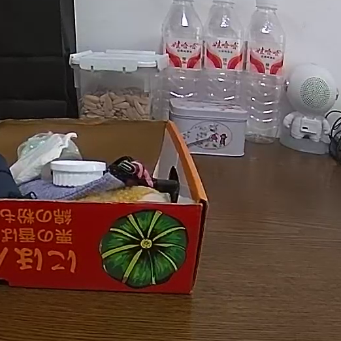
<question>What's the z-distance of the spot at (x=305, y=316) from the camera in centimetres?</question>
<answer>About 33.6 centimetres.</answer>
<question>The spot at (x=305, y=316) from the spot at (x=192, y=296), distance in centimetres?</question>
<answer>About 8.6 centimetres.</answer>
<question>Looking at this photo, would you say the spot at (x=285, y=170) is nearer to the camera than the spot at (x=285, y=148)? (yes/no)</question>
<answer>Yes.</answer>
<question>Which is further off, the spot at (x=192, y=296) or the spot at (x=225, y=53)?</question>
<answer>The spot at (x=225, y=53).</answer>
